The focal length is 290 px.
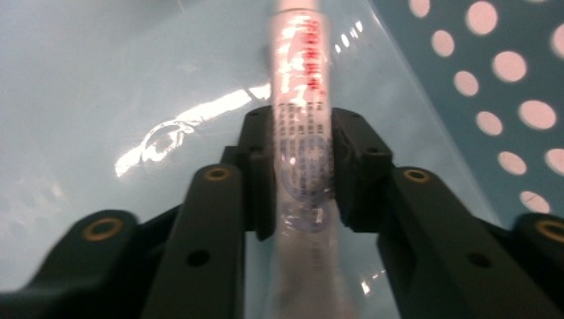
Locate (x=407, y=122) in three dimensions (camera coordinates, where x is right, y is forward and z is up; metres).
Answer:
(0.049, 0.111, 0.014)

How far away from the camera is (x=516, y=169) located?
0.300 ft

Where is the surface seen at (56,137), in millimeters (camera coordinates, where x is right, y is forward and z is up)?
(-83, 106, 8)

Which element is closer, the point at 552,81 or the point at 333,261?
the point at 552,81

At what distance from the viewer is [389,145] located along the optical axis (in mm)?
111

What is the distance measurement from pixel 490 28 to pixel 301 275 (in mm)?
88

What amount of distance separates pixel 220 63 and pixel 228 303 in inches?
3.45

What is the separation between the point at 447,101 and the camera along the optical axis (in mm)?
103

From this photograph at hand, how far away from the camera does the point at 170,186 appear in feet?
0.350

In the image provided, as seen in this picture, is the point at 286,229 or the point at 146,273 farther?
the point at 286,229

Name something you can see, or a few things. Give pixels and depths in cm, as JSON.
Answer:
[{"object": "white tube", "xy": [301, 126], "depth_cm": 8.9}, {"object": "basket", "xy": [506, 100], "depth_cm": 8.2}]

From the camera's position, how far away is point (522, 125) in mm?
81

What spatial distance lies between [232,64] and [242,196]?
0.061 m

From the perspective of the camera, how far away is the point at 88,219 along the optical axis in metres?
0.060

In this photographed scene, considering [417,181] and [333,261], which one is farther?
[333,261]

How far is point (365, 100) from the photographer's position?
0.110 meters

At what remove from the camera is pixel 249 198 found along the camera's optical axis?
79mm

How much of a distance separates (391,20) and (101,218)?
111mm
